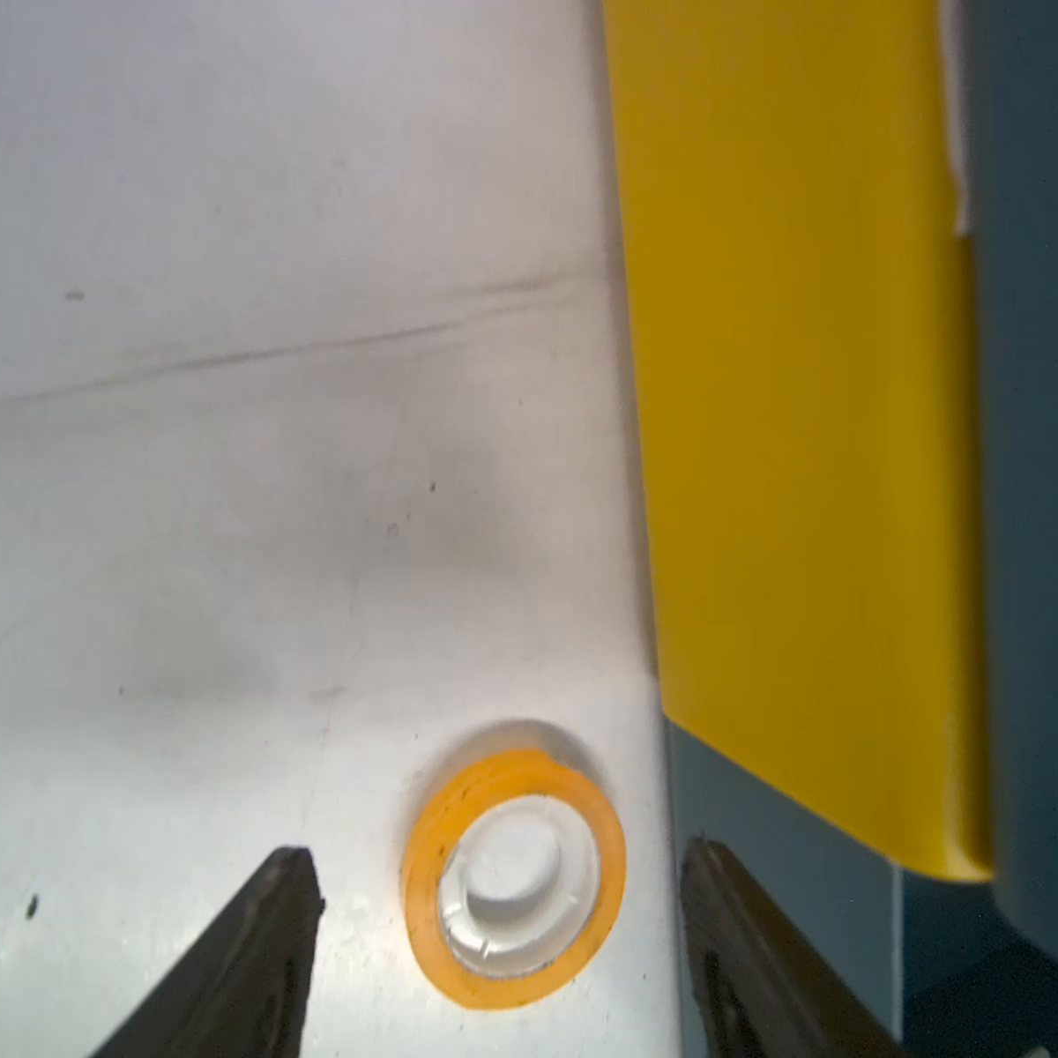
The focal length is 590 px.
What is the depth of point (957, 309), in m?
0.076
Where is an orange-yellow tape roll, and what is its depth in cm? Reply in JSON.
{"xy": [520, 773], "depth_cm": 13.5}
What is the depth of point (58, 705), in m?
0.110
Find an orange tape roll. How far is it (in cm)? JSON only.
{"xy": [515, 846], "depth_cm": 14.2}
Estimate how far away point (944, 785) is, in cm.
8.1
